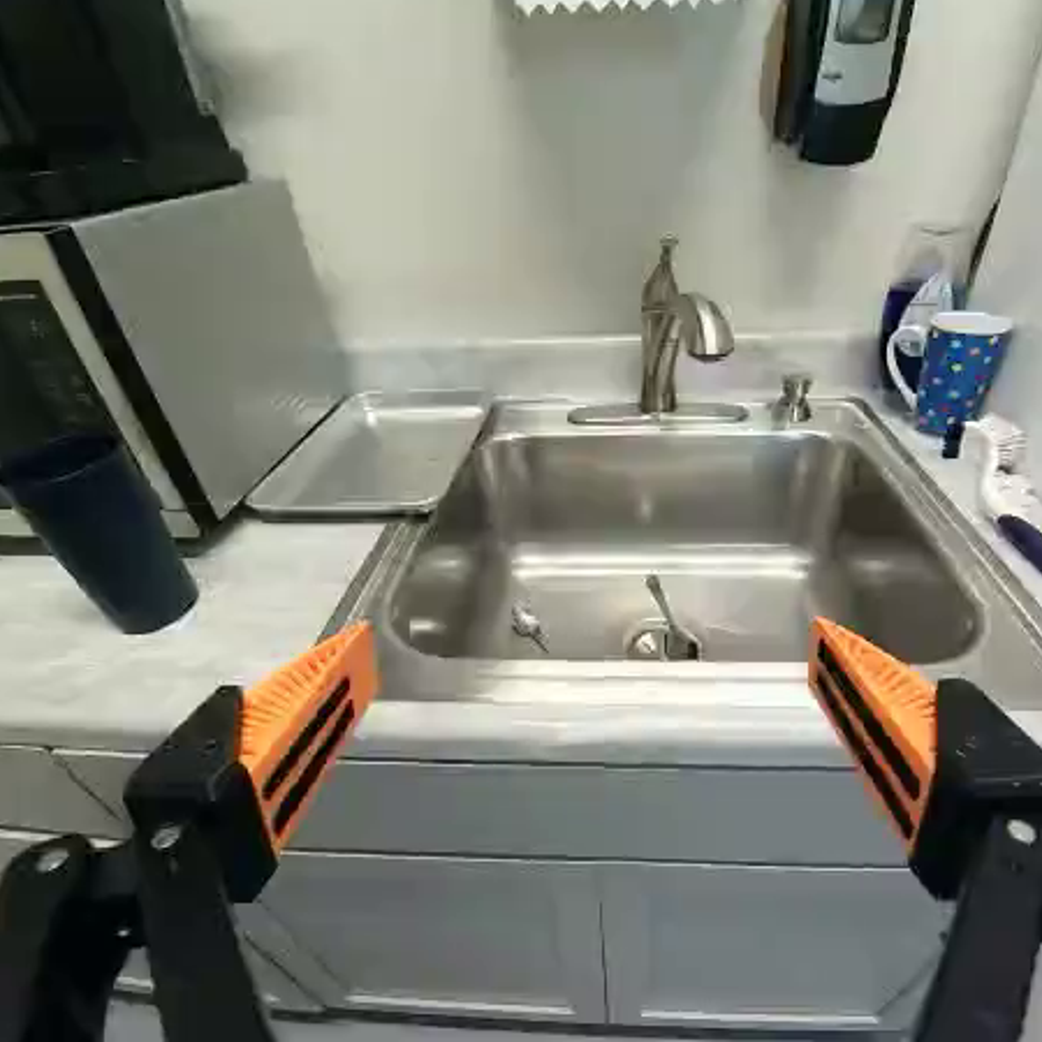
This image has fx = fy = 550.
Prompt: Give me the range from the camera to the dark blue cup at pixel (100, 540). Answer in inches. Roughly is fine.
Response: Around 17 in.

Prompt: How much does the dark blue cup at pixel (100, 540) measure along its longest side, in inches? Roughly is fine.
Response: Approximately 7 in.

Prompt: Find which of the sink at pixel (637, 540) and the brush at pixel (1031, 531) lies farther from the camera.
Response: That's the sink.

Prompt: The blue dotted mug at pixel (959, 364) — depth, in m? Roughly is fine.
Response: 0.66 m.

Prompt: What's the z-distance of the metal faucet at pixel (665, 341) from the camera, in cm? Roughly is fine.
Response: 70 cm, roughly.

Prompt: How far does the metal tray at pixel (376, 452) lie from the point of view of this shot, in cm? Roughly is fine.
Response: That's 75 cm.

